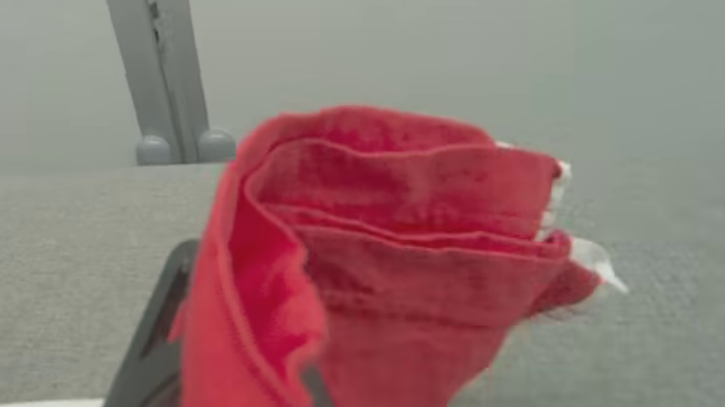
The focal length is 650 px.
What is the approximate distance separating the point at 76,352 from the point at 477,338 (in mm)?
156

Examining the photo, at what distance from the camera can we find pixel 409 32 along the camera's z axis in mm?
625

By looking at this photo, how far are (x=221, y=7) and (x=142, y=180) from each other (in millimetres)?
312

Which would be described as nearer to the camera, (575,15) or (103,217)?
(103,217)

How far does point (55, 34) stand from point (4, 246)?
1.257ft

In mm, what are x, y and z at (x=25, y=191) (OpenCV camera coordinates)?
(-183, -7, 327)

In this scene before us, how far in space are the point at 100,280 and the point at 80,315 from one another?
2.1 cm

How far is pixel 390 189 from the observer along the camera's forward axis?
0.128 m

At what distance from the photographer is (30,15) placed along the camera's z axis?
0.577m

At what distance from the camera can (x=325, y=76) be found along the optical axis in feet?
2.116

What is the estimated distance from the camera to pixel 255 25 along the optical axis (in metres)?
0.609

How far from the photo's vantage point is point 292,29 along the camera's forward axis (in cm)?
61.3

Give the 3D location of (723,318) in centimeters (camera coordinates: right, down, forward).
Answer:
(12.2, 4.0, 25.9)

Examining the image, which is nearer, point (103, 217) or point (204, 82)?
point (103, 217)

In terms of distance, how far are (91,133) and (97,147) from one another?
0.019 m

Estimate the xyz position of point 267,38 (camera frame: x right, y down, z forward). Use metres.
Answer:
(-0.089, -0.158, 0.618)

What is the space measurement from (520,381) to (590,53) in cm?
48.6

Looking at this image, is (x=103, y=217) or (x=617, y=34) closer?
(x=103, y=217)

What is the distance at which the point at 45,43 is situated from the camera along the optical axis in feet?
1.956

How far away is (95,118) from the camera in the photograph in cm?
64.9

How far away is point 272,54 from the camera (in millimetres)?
626
